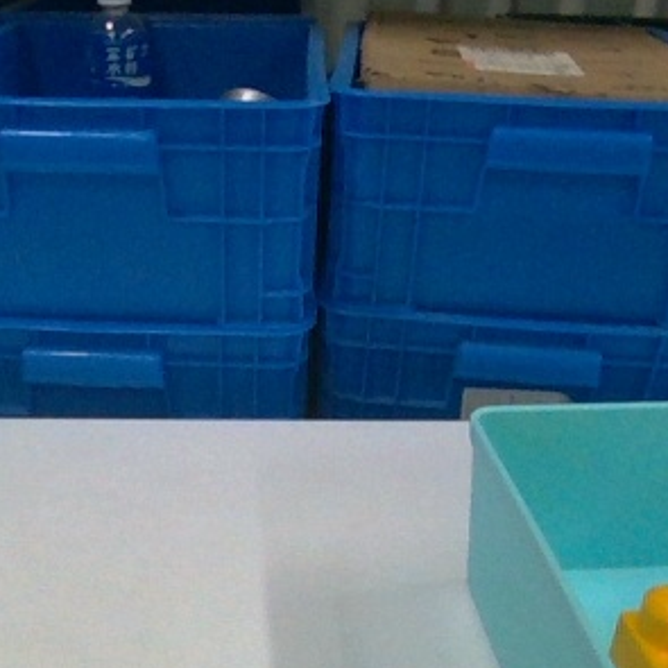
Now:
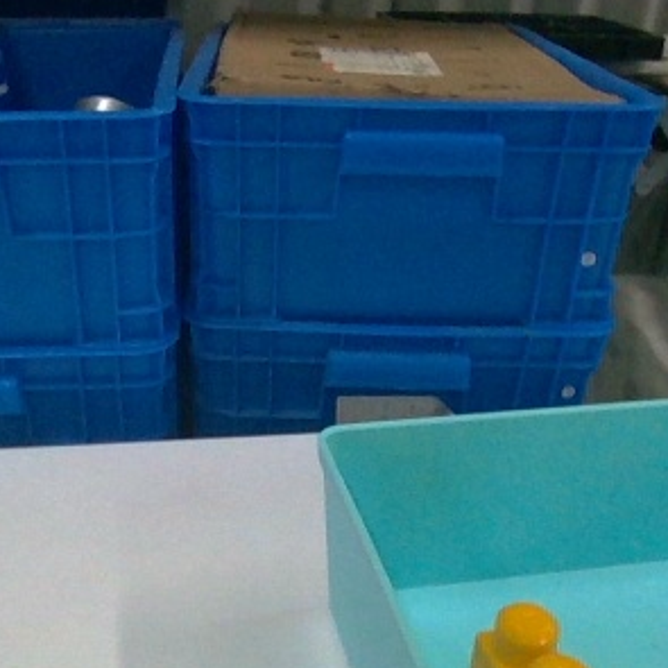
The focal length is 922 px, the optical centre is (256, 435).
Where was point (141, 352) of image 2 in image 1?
[280, 334]
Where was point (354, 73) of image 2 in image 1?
[495, 72]
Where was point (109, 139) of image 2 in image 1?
[267, 128]
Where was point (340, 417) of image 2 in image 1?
[471, 406]
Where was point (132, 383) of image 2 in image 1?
[268, 364]
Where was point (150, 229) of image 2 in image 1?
[298, 216]
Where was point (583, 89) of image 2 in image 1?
out of view
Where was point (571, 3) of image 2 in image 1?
out of view
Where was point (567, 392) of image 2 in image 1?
out of view
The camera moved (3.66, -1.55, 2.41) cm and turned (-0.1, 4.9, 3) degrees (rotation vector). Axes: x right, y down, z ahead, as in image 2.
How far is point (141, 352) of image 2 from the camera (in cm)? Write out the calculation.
In image 1: (280, 334)
Lens distortion: small
Without the rotation = (280, 334) rotated by (0.1, -4.9, -3) degrees = (196, 333)
Shift in x = 196 - 141 = 55 px
Pixels from centre = 196 - 256 = -60 px
Depth = (focal length · move right - pixels from centre · move ahead) / shift = (922 · 3.66 - (-60) · 2.41) / 55 = (3374.52 - (-144.6)) / 55 = 3519.12 / 55 = 64.0 cm
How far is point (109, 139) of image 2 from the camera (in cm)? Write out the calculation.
In image 1: (267, 128)
Lens distortion: small
Without the rotation = (267, 128) rotated by (0.1, -4.9, -3) degrees = (172, 127)
Shift in x = 172 - 109 = 63 px
Pixels from centre = 172 - 256 = -84 px
Depth = (focal length · move right - pixels from centre · move ahead) / shift = (922 · 3.66 - (-84) · 2.41) / 63 = (3374.52 - (-202.44)) / 63 = 3576.96 / 63 = 56.8 cm
